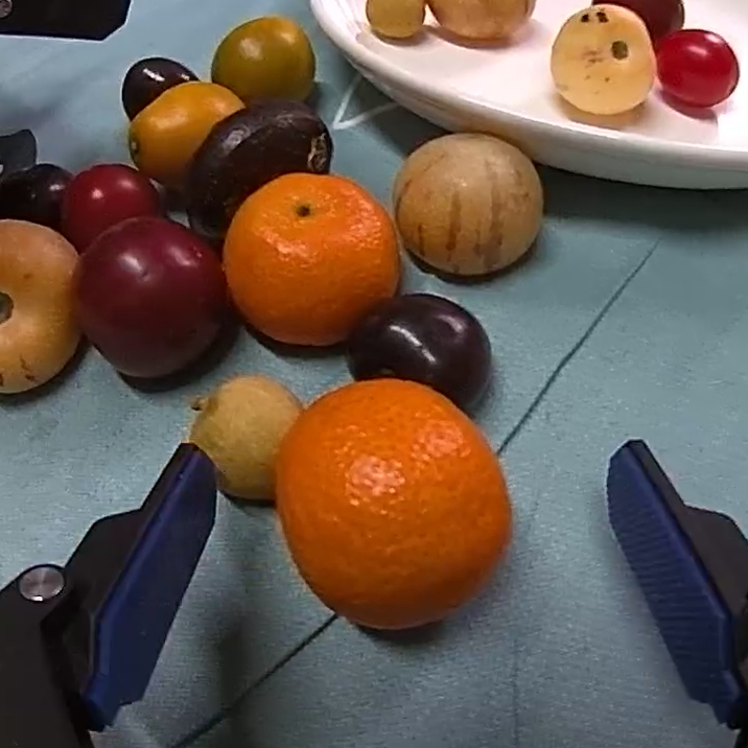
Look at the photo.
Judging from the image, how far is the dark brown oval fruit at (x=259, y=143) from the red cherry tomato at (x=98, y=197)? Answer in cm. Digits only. 5.3
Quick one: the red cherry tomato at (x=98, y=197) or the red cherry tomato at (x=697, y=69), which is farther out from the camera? red cherry tomato at (x=697, y=69)
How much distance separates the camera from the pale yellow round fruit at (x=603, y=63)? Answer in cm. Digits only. 19.5
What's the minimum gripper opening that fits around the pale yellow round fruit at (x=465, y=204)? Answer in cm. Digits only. 4.0
